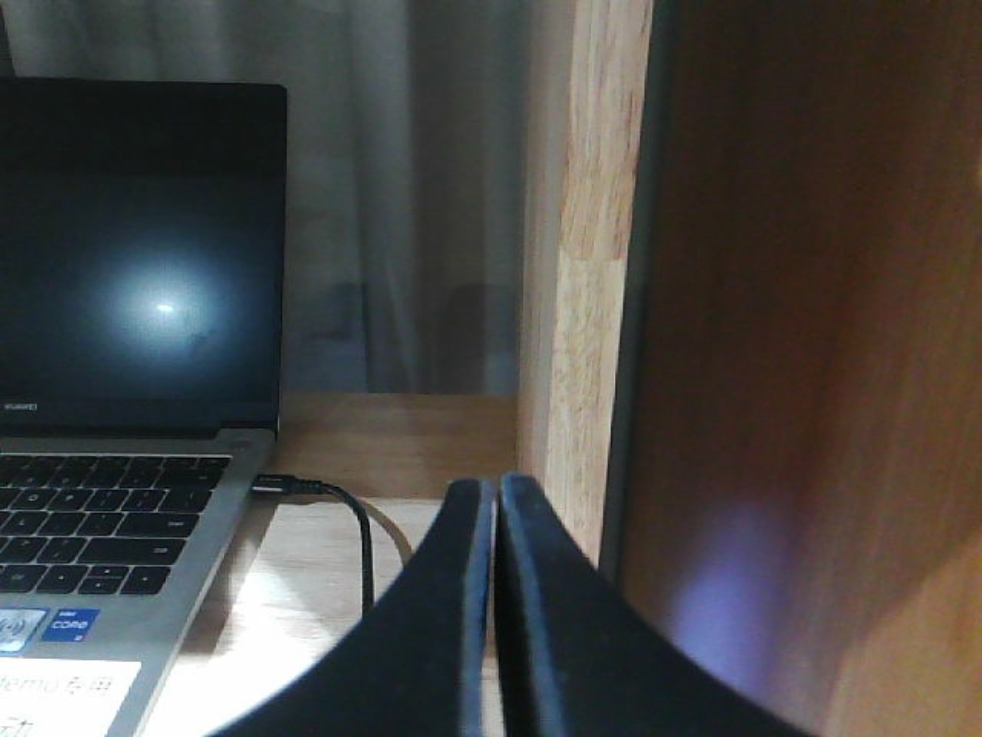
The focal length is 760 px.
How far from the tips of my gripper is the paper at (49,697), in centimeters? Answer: around 25.7 cm
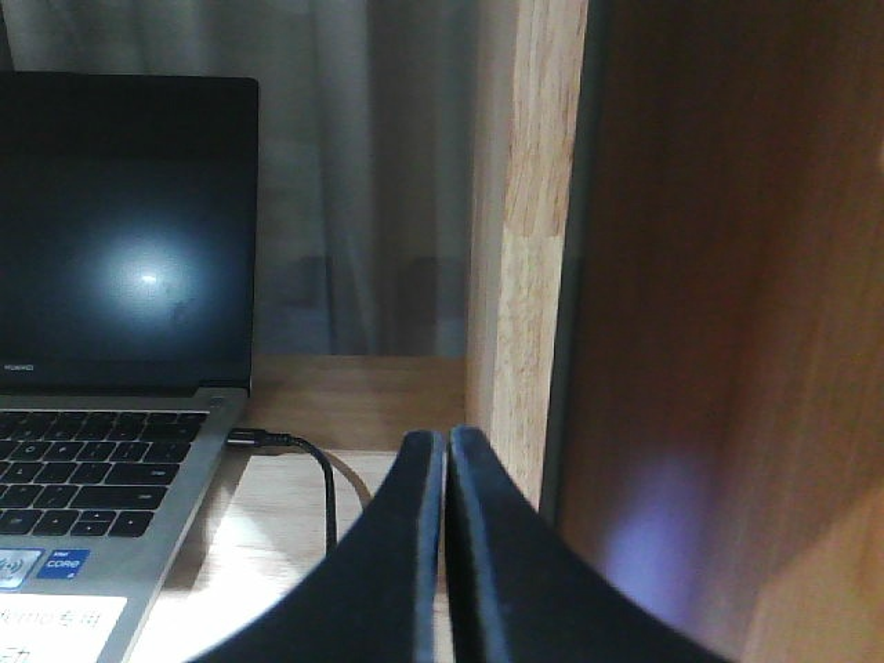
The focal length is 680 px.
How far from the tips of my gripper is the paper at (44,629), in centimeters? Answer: around 25.6 cm
